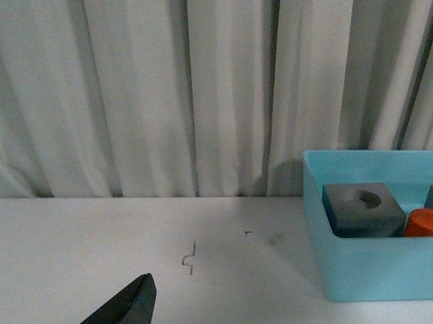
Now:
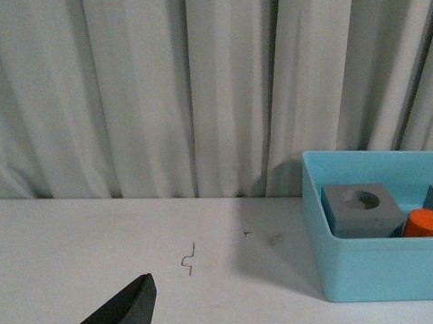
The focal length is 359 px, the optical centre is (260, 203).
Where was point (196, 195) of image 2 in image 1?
[197, 194]
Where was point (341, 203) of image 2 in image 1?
[342, 203]
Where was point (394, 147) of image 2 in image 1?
[394, 146]
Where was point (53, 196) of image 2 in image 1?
[53, 195]
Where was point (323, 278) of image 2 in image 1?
[324, 278]
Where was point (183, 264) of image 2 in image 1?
[184, 263]
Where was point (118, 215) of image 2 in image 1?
[118, 214]
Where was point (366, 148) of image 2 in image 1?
[367, 147]
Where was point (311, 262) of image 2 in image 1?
[312, 262]
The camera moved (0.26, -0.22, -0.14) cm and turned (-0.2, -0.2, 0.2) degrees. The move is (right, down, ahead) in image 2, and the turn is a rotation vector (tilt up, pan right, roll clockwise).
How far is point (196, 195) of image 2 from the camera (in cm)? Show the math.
Match in image 1: (197, 194)
Lens distortion: small
Corrected for the turn = (197, 194) rotated by (0.2, 0.2, -0.2) degrees = (198, 193)
Parallax in x = 198 - 196 = 2 px, too small to triangulate
Estimated depth ≈ 64.8 cm
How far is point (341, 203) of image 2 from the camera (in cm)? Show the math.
Match in image 1: (342, 203)
Lens distortion: small
Corrected for the turn = (342, 203) rotated by (0.2, 0.2, -0.2) degrees = (343, 201)
Parallax in x = 343 - 341 = 2 px, too small to triangulate
Estimated depth ≈ 47.2 cm
